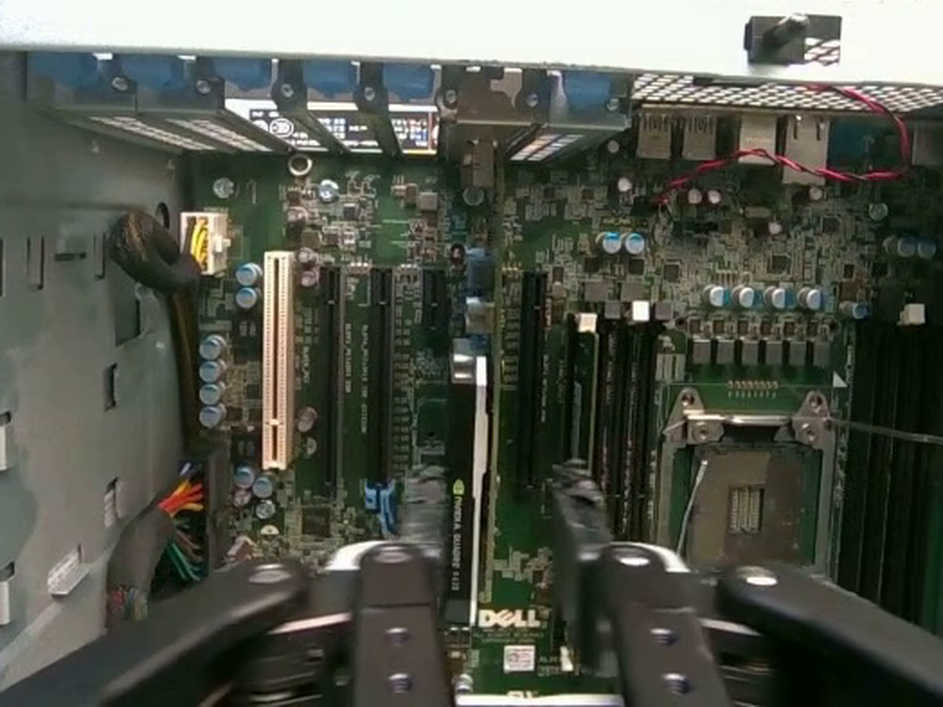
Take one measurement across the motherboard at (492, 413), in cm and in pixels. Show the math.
Actual size ≈ 26.9 cm
Endpoints: (216, 439), (854, 381)
Size in pixels = √((854 - 216)² + (439 - 381)²) = 641 px
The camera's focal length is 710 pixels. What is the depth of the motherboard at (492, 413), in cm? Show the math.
Distance from the camera = focal length · actual size / size in pixels = 710 · 26.9 / 641 = 29.8 cm
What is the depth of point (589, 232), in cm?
29.1
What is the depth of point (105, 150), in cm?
21.8
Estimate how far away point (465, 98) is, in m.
0.178
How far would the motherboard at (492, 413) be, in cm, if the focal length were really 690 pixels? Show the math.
Distance from the camera = focal length · actual size / size in pixels = 690 · 26.9 / 641 = 29.0 cm
